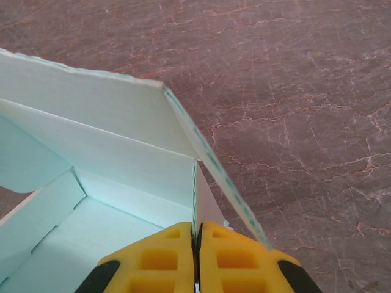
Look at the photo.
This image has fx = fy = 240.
- Estimate depth: the paper box at (122, 152).
Options: 18.7 cm | 26.5 cm | 13.2 cm | 9.3 cm
- 13.2 cm
- Say the depth of pixel (25, 37).
Options: 41.7 cm | 9.9 cm | 85.8 cm | 20.3 cm
- 41.7 cm
- In this picture, how far from the camera is pixel (115, 263)?
Options: 2.9 cm | 13.2 cm | 1.3 cm | 6.2 cm
- 6.2 cm
- Pixel (28, 280) is how far from the camera?
Options: 18.9 cm | 27.8 cm
- 18.9 cm
- How far is pixel (126, 166) from me, looking through this camera?
Options: 44.4 cm | 14.8 cm | 30.8 cm | 21.3 cm
- 14.8 cm
- Tell me the distance between pixel (146, 258) and the paper box at (122, 152).
Options: 3.4 cm | 7.5 cm
- 7.5 cm
- Under 8.4 cm from the camera, pixel (85, 256)?
Options: Yes | No
- No
